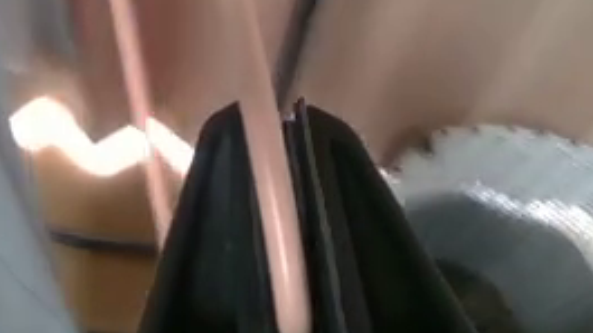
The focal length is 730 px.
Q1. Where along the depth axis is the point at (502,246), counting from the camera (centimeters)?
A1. About 103.5 centimeters

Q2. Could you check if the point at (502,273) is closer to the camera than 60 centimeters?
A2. No

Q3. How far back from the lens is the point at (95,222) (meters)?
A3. About 1.120 meters

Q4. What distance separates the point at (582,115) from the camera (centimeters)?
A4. About 122.1 centimeters

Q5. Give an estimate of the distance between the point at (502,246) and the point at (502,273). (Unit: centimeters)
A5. About 3.7 centimeters

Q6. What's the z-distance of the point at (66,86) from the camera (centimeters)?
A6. About 105.5 centimeters

